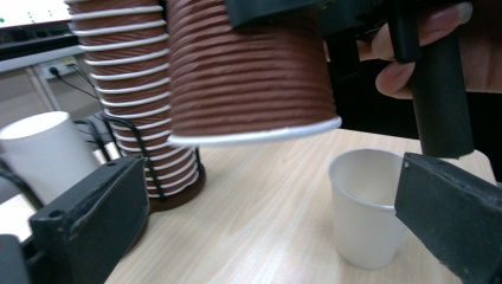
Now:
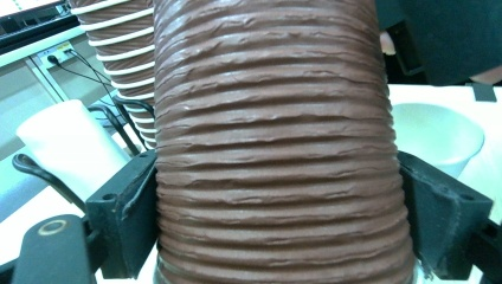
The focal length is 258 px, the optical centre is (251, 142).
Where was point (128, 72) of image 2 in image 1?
[118, 92]
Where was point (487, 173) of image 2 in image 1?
hidden
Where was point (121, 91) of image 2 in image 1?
[109, 109]
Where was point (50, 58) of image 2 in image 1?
[51, 70]
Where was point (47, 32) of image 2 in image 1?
[55, 45]
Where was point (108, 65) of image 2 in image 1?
[100, 84]
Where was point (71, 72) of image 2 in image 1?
[70, 85]
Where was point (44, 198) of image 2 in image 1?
[12, 205]
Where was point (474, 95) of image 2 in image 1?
hidden
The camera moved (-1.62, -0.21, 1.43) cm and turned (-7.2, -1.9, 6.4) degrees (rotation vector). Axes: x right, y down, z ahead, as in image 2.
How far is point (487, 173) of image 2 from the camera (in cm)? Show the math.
Same point in image 1: hidden, so can't triangulate
Estimated depth ~ 25.2 cm
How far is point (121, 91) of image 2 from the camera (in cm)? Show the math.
Same point in image 1: (109, 109)
Lens distortion: small
Without the rotation = (109, 109) rotated by (7.2, 1.9, -6.4) degrees = (113, 92)
Disparity in x = 113 - 121 = -8 px, too small to triangulate
Estimated depth ~ 26.3 cm
